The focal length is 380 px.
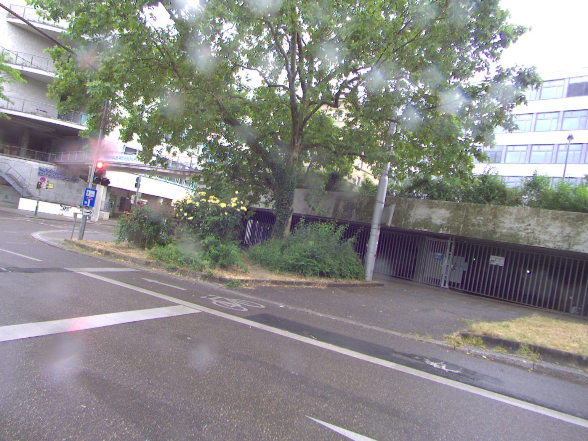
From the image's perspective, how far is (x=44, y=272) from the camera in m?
7.86

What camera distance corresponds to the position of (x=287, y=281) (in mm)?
10915

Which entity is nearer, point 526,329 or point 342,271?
point 526,329

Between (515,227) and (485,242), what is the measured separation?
8.20ft

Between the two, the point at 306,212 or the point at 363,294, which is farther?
the point at 306,212

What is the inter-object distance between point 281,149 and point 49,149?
3860 cm

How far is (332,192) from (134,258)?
13.5m

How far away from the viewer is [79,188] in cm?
3816

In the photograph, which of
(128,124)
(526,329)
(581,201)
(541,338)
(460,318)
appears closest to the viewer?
(541,338)

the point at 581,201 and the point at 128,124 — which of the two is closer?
the point at 581,201

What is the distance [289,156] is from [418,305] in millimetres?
10355

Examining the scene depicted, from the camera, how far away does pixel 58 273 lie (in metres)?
7.91

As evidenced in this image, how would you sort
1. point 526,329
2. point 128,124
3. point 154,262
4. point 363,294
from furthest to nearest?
point 128,124 → point 363,294 → point 154,262 → point 526,329

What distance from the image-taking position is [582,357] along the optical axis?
5.97 metres

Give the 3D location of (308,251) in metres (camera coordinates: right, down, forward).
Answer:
(0.50, 1.03, 12.91)

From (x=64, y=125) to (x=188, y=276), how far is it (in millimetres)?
34355

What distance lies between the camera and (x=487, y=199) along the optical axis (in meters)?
17.8

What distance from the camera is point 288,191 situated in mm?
16085

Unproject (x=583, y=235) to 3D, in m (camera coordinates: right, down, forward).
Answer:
(11.30, 0.56, 15.06)

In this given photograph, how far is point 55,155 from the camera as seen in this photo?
145 ft

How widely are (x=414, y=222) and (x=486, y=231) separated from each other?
323 cm

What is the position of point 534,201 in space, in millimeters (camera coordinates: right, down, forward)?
(10499, -766, 16835)

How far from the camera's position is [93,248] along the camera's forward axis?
485 inches
